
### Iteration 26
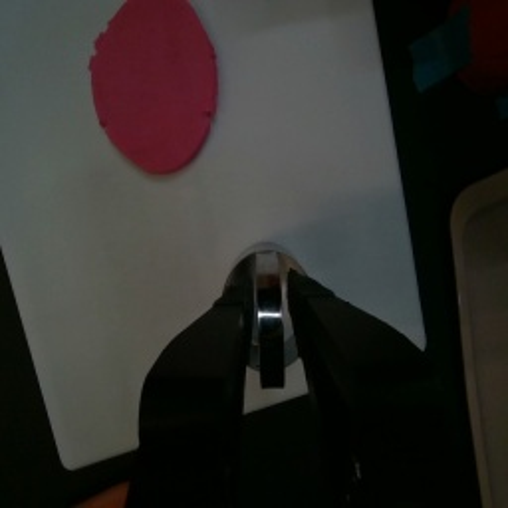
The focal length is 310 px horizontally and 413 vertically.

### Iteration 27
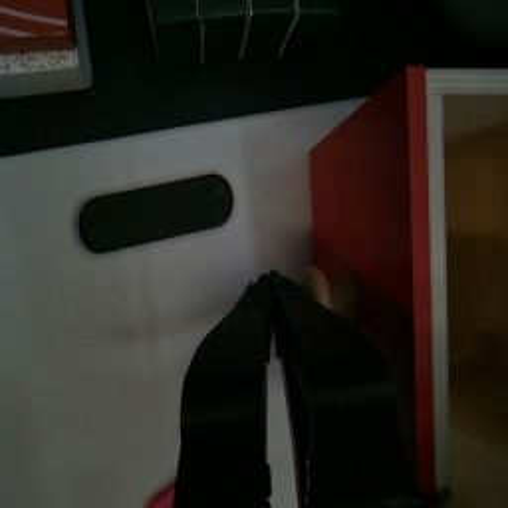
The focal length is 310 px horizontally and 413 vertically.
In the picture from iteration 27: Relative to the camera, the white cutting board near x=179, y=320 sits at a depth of 17.4 cm.
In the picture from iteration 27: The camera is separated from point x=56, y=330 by 16.2 cm.
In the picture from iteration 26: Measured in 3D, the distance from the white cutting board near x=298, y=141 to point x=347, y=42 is 4.4 cm.
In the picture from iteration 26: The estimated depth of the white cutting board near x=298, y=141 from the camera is 16.0 cm.
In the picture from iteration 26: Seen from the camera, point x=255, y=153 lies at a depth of 16.1 cm.
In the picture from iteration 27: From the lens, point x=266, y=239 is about 18.0 cm away.
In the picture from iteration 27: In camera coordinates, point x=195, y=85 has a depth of 17.1 cm.
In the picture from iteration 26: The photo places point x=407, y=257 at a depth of 16.7 cm.
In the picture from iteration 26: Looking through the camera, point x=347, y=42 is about 15.4 cm away.
